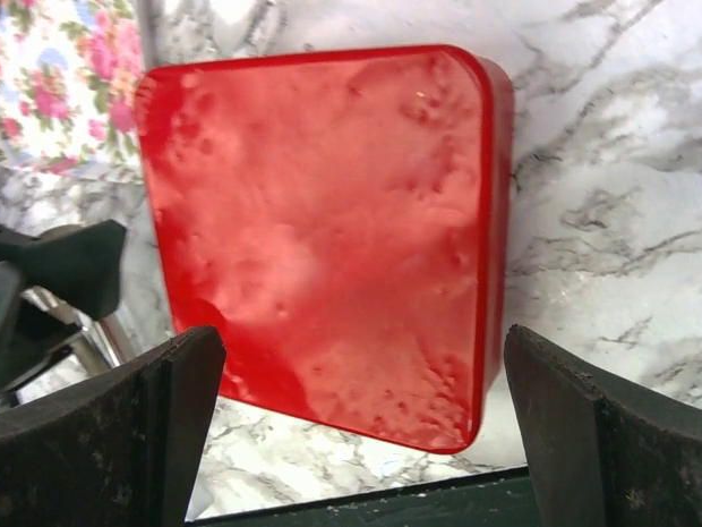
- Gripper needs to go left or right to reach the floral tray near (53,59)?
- left
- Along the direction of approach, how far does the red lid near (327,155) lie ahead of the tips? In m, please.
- ~0.094 meters
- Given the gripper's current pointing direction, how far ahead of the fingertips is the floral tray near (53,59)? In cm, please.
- ~28.1 centimeters
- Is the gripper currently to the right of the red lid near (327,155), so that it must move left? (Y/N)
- Y
